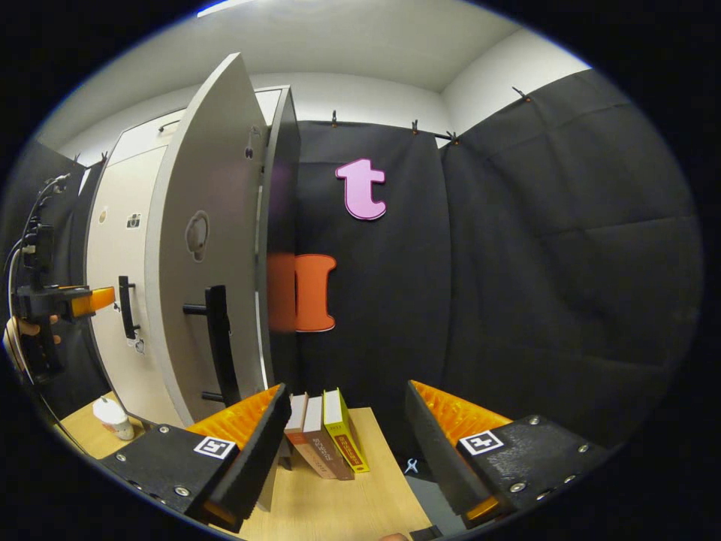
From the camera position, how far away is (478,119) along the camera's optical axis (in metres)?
0.55

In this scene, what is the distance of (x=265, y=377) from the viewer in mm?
168

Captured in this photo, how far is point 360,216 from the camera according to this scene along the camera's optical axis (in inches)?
15.38

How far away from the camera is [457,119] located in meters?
0.64

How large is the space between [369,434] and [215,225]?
1.180 ft

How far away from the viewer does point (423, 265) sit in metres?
0.40

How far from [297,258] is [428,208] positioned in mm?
251

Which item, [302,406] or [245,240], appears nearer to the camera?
[245,240]

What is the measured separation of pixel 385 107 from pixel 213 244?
31.11 inches

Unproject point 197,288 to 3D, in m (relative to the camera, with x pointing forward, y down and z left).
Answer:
(0.083, 0.008, 0.067)

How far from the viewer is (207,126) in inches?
2.82

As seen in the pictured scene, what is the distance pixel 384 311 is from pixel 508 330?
0.667 ft

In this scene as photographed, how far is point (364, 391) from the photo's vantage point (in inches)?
14.93

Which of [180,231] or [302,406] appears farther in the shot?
[302,406]

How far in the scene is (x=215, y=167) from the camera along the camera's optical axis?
9.1 centimetres

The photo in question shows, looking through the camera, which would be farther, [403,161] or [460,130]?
[460,130]

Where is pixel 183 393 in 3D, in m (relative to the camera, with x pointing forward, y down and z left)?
(0.058, 0.050, 0.063)
